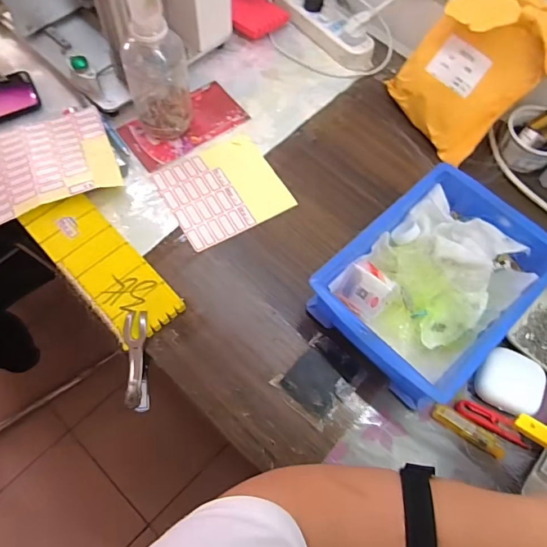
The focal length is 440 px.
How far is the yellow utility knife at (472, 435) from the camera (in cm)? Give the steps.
Edges: (433, 409), (504, 455)
True size across the line of sight ≈ 8.9 cm
Apparent size = √((504 - 433)² + (455 - 409)²) = 85 px
Depth = focal length × true size / apparent size = 440 × 8.9 / 85 = 46.1 cm
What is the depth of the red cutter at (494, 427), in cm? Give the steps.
Edges: (455, 404), (533, 444)
True size across the line of sight ≈ 9.2 cm
Apparent size = √((533 - 455)² + (444 - 404)²) = 88 px
Depth = focal length × true size / apparent size = 440 × 9.2 / 88 = 46.0 cm
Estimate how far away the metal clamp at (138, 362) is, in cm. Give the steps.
Edges: (135, 311), (138, 413)
True size across the line of sight ≈ 11.4 cm
Apparent size = √((138 - 135)² + (413 - 311)²) = 102 px
Depth = focal length × true size / apparent size = 440 × 11.4 / 102 = 49.2 cm
